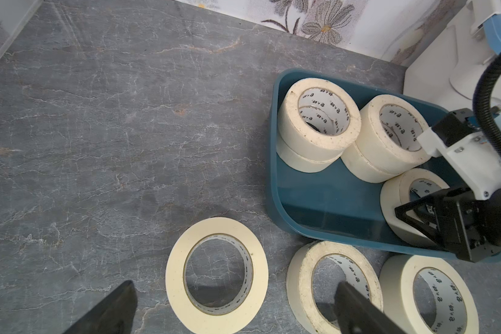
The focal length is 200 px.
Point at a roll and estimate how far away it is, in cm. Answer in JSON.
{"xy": [210, 321], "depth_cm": 21.1}
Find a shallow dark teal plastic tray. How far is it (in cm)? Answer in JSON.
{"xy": [324, 205], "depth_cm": 32.2}
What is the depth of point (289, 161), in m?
0.327
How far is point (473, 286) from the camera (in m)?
0.324
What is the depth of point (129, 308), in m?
0.098
